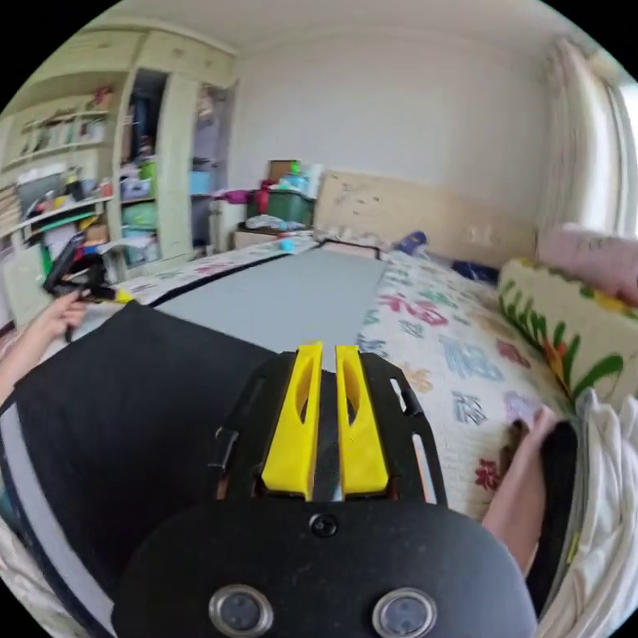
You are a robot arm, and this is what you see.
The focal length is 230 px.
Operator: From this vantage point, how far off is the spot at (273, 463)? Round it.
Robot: It's about 2 in away.
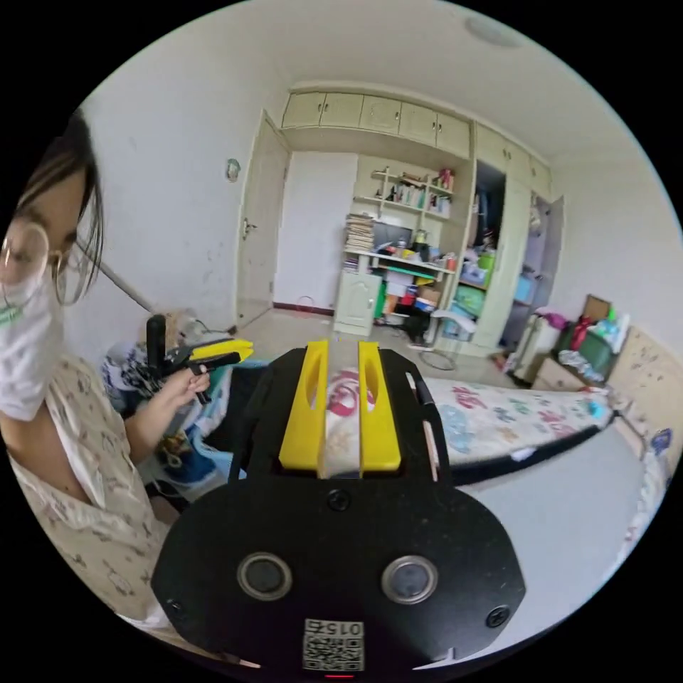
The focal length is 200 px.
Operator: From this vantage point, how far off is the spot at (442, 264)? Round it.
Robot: It's about 89 in away.
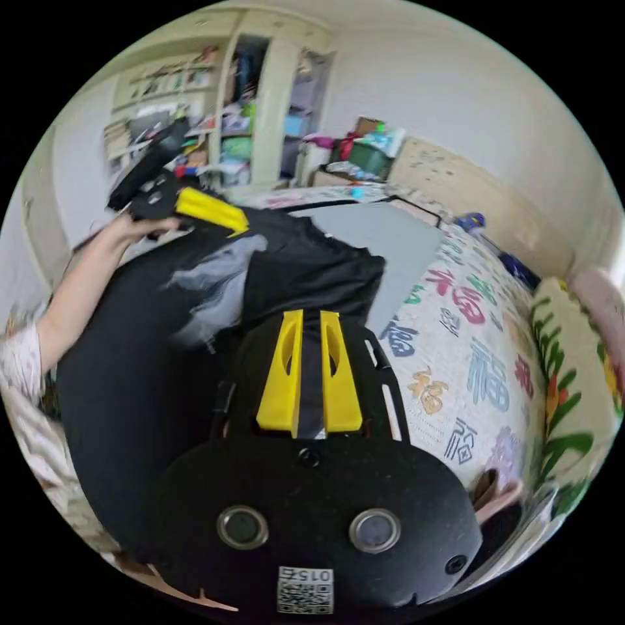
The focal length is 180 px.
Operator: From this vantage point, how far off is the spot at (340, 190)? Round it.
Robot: It's about 46 in away.
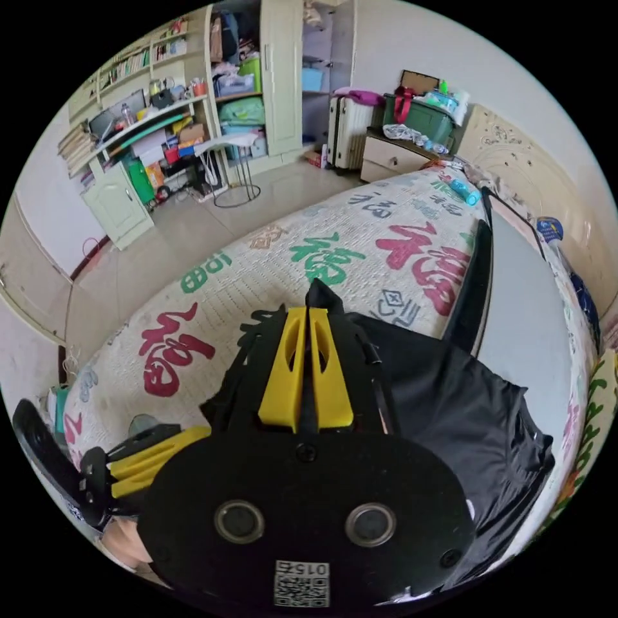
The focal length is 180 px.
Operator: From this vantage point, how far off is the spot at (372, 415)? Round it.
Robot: It's about 2 in away.
